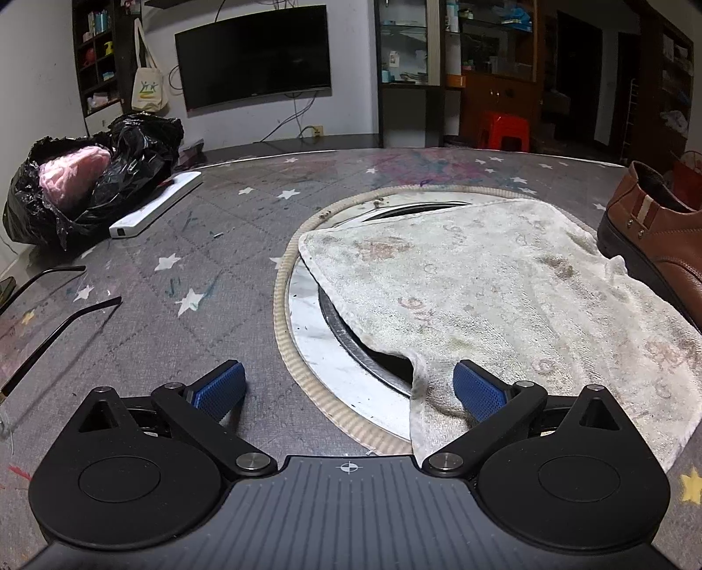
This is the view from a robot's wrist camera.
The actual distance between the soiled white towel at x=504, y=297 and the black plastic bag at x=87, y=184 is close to 44.1 cm.
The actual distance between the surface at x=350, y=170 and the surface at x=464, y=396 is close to 32.8 cm.
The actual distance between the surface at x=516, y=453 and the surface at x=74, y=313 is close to 29.0 cm.
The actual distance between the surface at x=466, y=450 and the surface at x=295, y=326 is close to 13.6 cm.
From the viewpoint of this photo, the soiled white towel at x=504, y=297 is 19.1 cm away.
